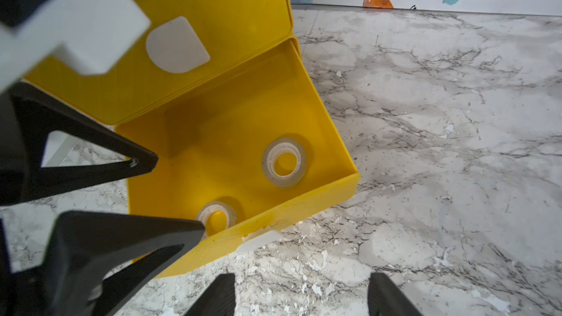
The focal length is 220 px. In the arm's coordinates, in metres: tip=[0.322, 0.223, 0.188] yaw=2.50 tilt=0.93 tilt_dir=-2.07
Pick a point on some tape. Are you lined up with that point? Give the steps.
Tape: pixel (283, 146)
Where the gripper would land, going straight down: (324, 283)
Offset right in the image ≈ -0.030 m
Offset up in the image ≈ 0.116 m
Image right, in the arm's axes = (cos(yaw), sin(yaw)) = (cos(2.50), sin(2.50)) = (-0.801, 0.598)
Image up, in the arm's axes = (-sin(yaw), cos(yaw)) = (-0.598, -0.801)
Move = offset right * image right + offset up * image up = -0.030 * (-0.801, 0.598) + 0.116 * (-0.598, -0.801) = (-0.045, -0.111) m
Target = tip + move = (0.322, 0.223) + (-0.045, -0.111) = (0.277, 0.112) m
Length of the move = sqrt((-0.045)^2 + (-0.111)^2) = 0.120 m
Lined up (within 0.02 m)? 0.120 >= 0.02, so no
